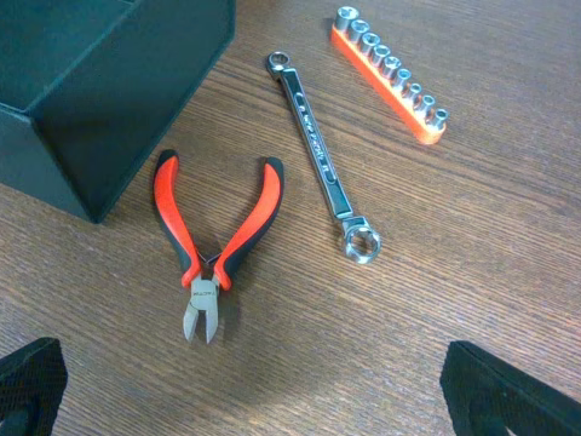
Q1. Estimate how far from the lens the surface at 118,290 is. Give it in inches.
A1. Approx. 7.4 inches

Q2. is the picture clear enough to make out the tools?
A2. yes, it's well lit and sharp enough to make out the tools easily.

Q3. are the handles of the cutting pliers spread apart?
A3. yes, they're spread open

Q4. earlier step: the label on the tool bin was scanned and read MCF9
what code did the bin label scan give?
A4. the bin label scan gave MCF9.

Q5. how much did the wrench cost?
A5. i can't tell what it cost from a photo.

